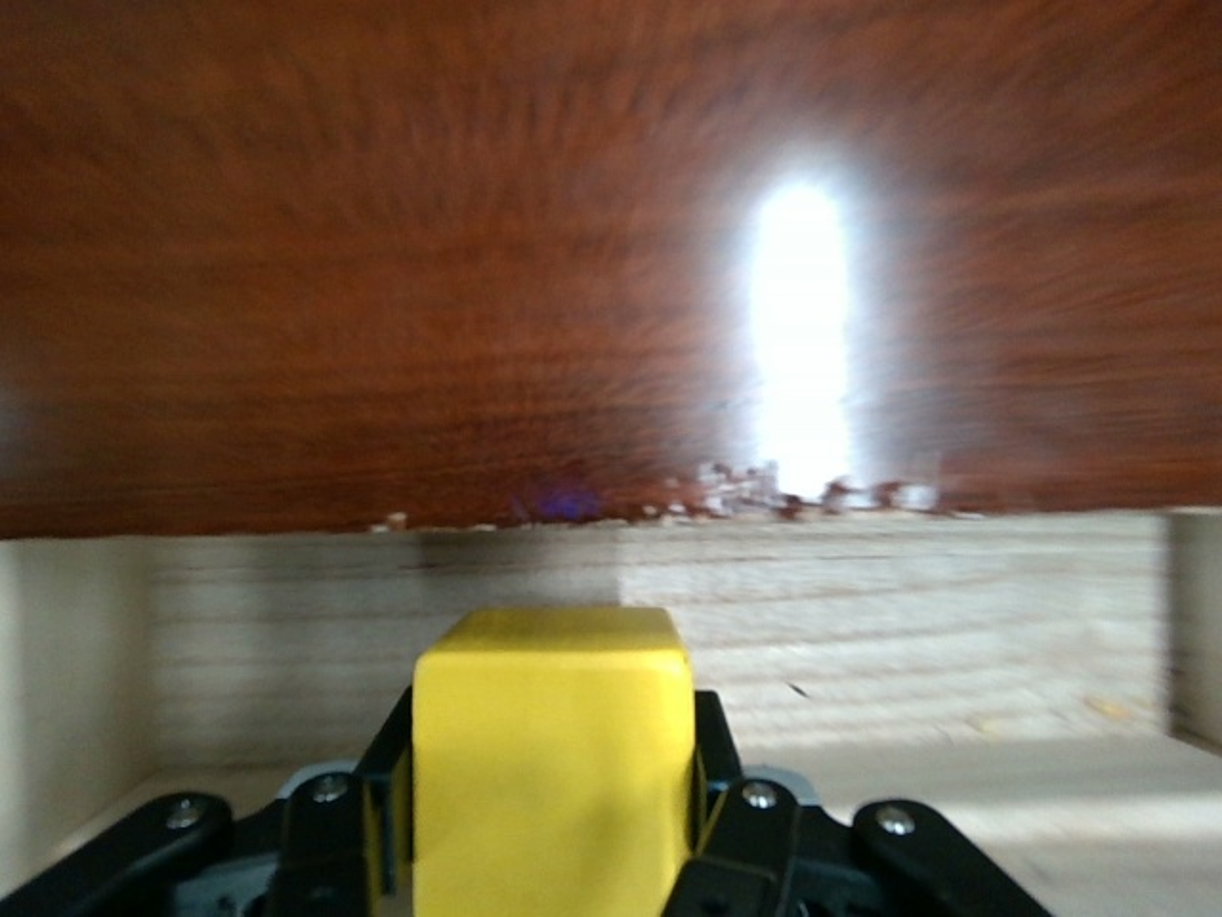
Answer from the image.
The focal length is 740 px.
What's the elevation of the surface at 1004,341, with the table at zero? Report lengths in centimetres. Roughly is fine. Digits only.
0
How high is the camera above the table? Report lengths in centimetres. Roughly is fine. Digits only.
13
